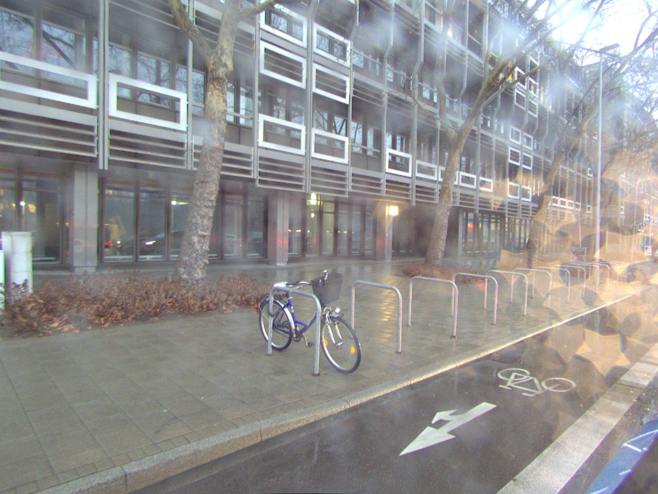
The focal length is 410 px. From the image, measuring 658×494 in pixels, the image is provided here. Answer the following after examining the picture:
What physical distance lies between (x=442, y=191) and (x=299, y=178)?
18.9 ft

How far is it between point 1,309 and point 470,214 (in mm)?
28632

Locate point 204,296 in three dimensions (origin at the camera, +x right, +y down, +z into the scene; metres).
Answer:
(-2.40, 0.92, 7.76)

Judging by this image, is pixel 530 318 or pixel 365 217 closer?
pixel 530 318

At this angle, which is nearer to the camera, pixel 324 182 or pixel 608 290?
pixel 608 290

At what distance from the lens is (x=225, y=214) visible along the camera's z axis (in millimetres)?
20074

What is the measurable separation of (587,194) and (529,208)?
20.6 m

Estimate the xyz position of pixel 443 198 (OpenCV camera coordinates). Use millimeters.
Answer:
(4287, -1763, 15620)

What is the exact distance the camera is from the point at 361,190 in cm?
1822

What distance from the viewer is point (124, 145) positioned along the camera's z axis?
11.1 metres

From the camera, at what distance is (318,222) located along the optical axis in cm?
2245

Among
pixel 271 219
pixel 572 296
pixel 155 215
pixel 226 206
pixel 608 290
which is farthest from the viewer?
pixel 155 215

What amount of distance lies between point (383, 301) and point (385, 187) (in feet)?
36.2

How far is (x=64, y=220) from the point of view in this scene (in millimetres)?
13453

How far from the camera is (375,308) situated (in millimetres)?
8329

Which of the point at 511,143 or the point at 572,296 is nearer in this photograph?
the point at 572,296

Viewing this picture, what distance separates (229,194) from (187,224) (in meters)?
10.4

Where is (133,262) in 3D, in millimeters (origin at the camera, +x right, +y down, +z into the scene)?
(-7202, 566, 14678)

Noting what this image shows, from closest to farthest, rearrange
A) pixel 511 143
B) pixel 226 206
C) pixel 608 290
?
pixel 608 290 → pixel 226 206 → pixel 511 143

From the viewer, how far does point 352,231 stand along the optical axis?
2429 cm

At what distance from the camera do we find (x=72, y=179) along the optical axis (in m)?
11.5

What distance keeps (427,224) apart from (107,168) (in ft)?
70.6

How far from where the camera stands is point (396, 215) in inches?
1086
